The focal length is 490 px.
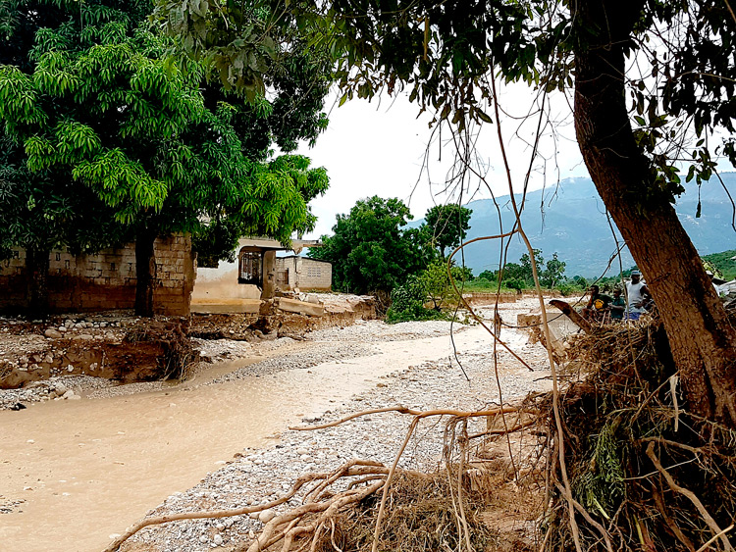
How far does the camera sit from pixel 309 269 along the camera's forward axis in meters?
27.2

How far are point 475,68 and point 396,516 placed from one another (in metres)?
2.41

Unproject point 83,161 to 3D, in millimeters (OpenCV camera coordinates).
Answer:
(-4570, -1847, 7934)

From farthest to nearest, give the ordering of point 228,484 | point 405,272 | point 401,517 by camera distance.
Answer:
point 405,272
point 228,484
point 401,517

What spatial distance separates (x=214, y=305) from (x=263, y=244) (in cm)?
288

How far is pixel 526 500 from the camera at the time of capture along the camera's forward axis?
3453 mm

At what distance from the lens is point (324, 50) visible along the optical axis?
3.17 m

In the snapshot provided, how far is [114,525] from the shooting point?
4.08 m

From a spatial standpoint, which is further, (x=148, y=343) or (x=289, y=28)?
(x=148, y=343)

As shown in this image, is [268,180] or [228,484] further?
[268,180]

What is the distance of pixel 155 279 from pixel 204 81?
4931 millimetres

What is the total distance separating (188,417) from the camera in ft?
25.9

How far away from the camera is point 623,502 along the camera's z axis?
2.20 metres

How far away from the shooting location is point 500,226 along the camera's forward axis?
1966 mm

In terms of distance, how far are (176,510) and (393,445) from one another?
2.52 m

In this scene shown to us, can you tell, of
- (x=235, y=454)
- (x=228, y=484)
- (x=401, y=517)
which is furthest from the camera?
(x=235, y=454)

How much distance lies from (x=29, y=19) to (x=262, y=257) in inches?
432

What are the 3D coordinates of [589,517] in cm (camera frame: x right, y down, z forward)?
(95, 104, 212)

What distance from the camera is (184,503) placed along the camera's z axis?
4.12m

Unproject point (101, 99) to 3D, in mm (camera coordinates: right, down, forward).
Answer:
(-4347, -2882, 8047)

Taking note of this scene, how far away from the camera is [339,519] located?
2902 millimetres

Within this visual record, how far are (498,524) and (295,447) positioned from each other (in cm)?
296
